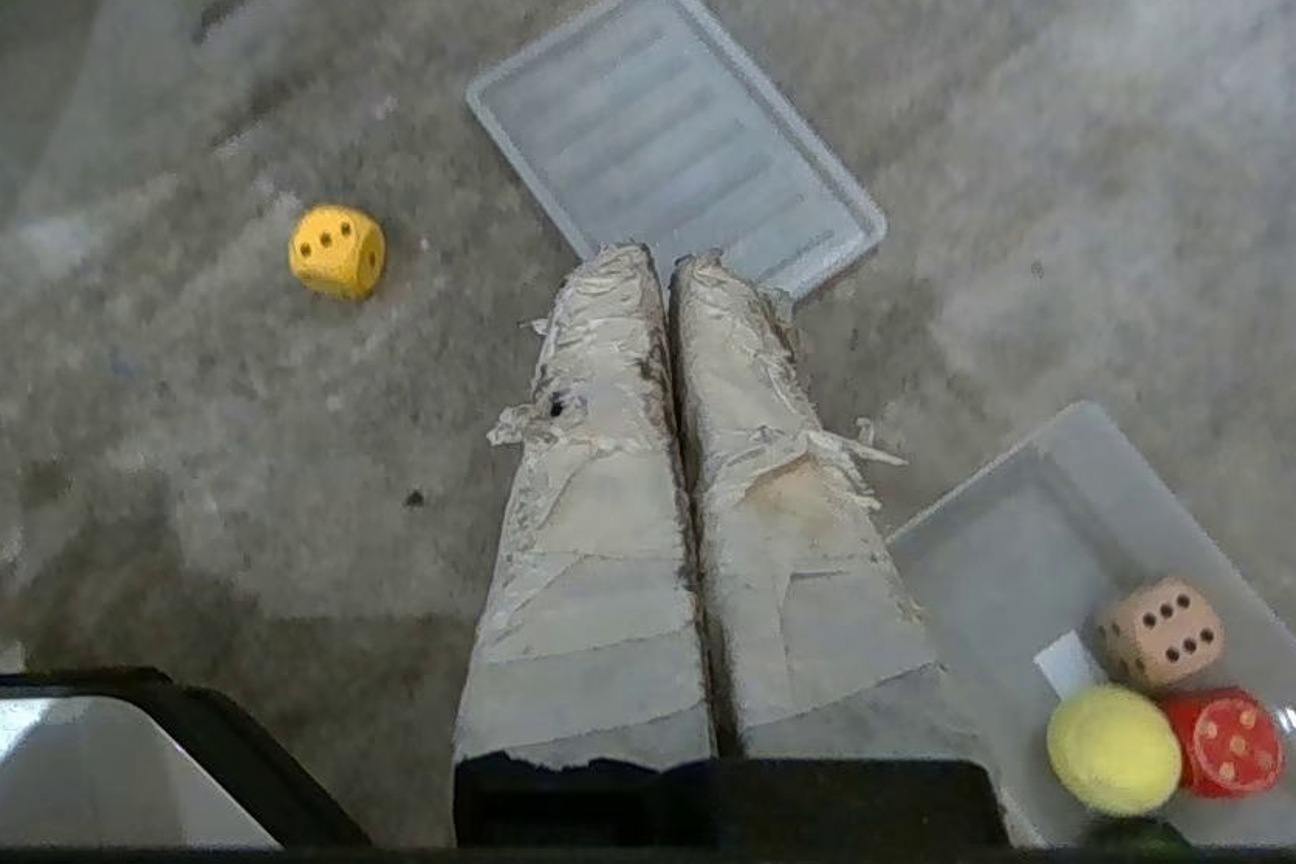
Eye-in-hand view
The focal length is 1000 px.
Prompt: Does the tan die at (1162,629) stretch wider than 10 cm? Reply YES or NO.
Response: NO

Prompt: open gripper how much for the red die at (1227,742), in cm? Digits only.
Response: 5.3

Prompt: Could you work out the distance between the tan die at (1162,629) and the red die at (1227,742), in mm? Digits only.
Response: 62

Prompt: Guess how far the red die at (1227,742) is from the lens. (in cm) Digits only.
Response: 51.7

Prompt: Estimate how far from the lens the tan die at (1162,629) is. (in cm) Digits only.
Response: 53.7

